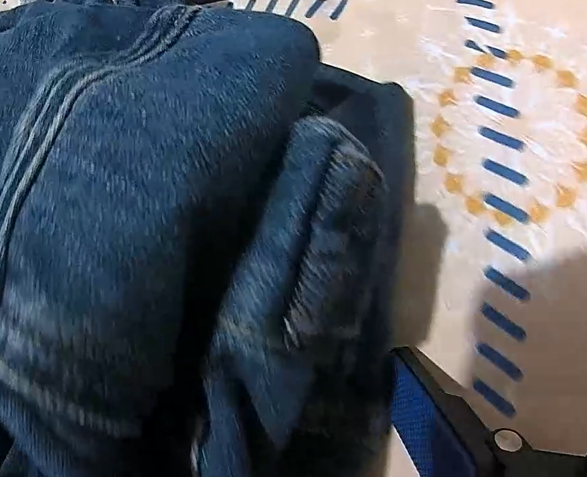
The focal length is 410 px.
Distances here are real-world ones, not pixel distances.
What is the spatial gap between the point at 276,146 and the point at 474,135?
0.061 m

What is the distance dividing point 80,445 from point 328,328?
0.053 meters

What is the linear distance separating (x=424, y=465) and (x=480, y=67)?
0.347ft

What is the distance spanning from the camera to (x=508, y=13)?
10.0 centimetres

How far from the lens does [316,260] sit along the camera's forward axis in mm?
78

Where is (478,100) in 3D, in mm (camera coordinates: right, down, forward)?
(55, -38, 106)

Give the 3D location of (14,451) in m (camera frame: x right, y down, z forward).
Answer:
(-0.061, 0.050, 0.069)

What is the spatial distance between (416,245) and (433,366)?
3.2 cm

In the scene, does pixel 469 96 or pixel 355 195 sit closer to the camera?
pixel 355 195

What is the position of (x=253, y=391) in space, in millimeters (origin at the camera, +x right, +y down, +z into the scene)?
(-7, 29, 74)

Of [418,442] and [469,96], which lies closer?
[418,442]

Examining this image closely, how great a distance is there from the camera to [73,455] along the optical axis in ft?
0.204

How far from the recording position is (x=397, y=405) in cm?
9.7

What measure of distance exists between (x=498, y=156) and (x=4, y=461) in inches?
5.66

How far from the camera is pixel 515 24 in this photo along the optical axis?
0.322 feet

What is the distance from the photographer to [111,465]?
6.7 centimetres

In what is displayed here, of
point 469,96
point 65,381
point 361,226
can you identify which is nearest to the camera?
point 65,381

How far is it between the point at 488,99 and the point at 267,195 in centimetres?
7.3

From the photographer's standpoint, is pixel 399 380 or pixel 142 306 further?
pixel 399 380

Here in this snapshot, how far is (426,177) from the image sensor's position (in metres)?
0.111

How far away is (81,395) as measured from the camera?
0.062 meters

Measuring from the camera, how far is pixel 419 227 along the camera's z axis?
110 mm

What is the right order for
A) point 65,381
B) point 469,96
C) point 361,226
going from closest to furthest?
point 65,381
point 361,226
point 469,96
